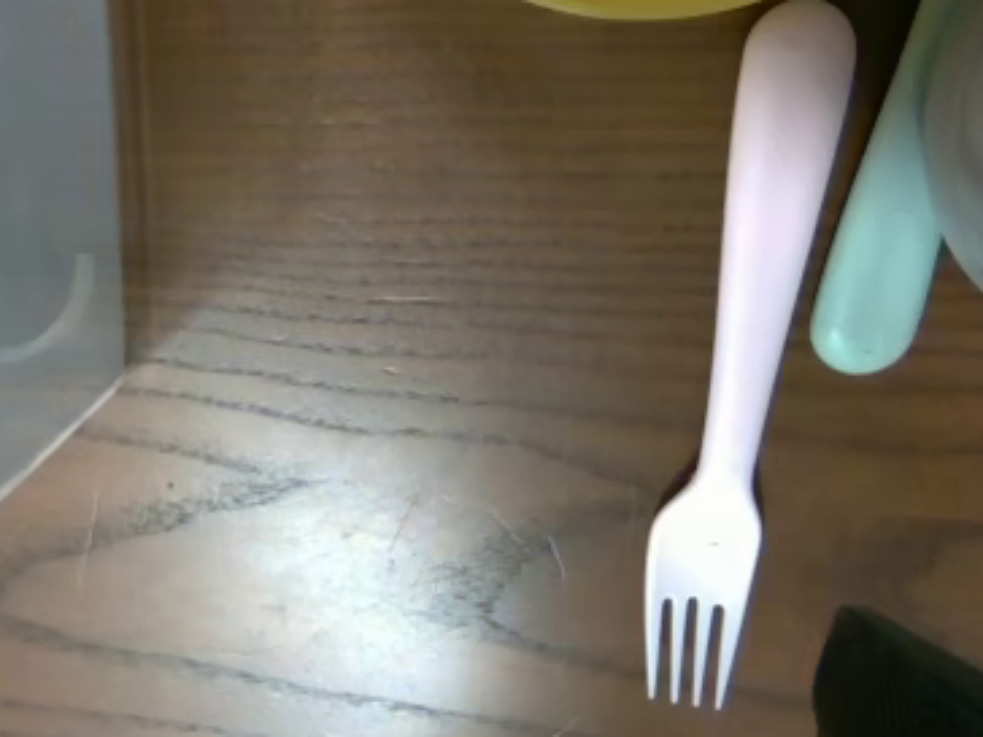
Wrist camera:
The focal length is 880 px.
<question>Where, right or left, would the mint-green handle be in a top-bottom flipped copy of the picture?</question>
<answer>right</answer>
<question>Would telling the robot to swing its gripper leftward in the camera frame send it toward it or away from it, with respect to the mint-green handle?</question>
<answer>away from it</answer>
